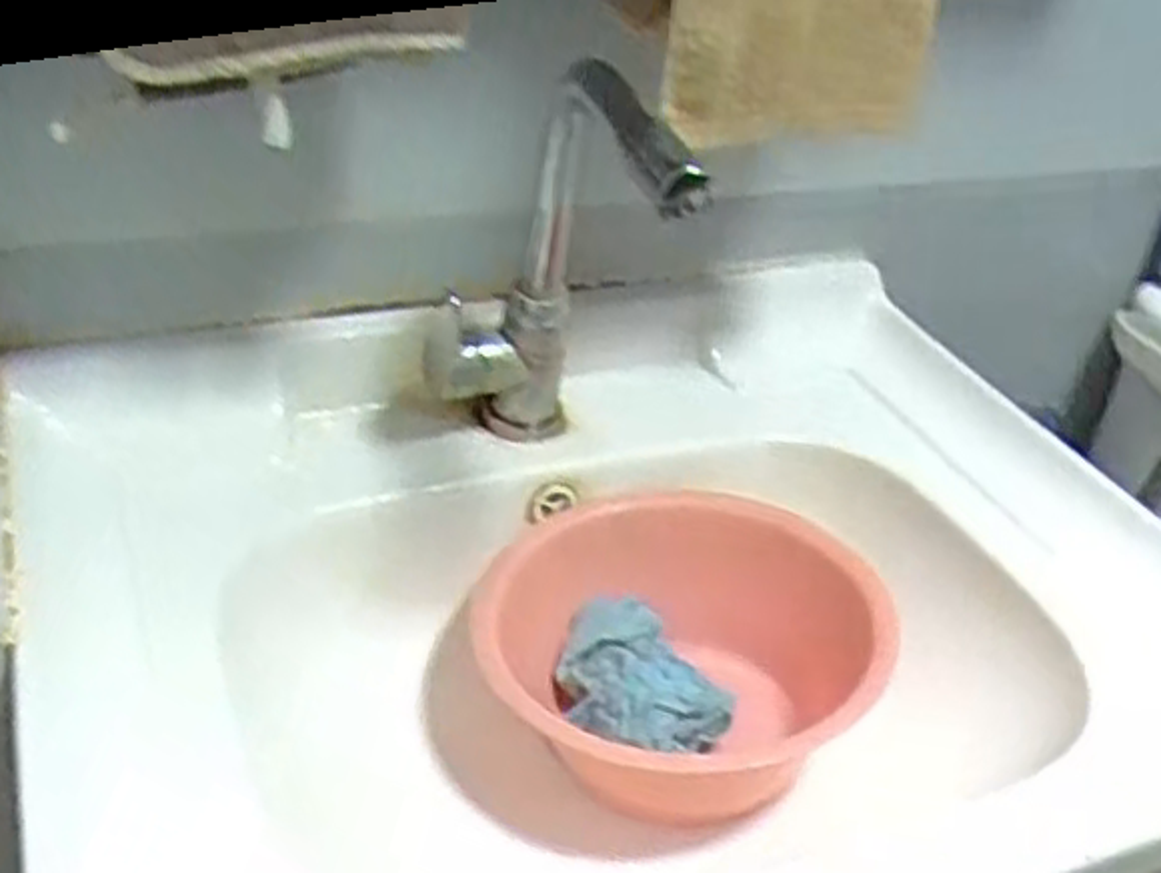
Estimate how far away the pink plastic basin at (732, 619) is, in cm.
66.3
